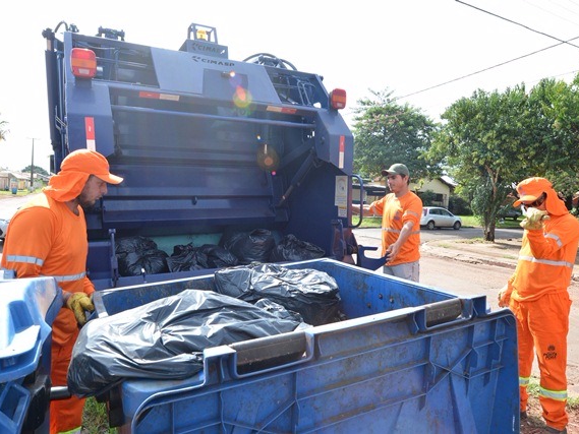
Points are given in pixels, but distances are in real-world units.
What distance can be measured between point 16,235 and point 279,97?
2.62 m

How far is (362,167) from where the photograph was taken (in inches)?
1019

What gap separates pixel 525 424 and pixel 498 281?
5.70m

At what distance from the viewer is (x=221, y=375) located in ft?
3.84

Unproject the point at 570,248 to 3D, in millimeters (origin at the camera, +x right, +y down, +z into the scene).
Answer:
(1854, 208, 2770)

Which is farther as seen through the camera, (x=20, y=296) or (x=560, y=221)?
(x=560, y=221)

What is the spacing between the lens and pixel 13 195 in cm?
4082

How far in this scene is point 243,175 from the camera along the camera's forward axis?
4.46 metres

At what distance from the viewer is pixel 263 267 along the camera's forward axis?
2.39 meters

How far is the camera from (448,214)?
70.6ft

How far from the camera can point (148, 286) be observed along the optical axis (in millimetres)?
2165

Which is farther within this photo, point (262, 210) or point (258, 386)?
point (262, 210)

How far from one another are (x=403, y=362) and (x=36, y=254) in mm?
1791

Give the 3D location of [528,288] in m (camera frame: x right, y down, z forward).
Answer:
(1.59, 0.47, 2.79)

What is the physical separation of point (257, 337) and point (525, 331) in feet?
7.37

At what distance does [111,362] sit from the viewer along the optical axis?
47.6 inches

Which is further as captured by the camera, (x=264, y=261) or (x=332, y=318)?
(x=264, y=261)

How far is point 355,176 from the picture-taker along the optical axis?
3852mm

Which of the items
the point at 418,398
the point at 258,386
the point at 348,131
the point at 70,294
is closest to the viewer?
the point at 258,386

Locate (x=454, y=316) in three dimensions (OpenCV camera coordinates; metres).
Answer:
(0.67, 0.40, 1.70)

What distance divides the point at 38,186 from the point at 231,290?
79764mm

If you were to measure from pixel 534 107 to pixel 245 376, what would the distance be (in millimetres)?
12735

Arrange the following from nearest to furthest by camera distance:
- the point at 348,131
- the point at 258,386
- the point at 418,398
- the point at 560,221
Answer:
1. the point at 258,386
2. the point at 418,398
3. the point at 560,221
4. the point at 348,131
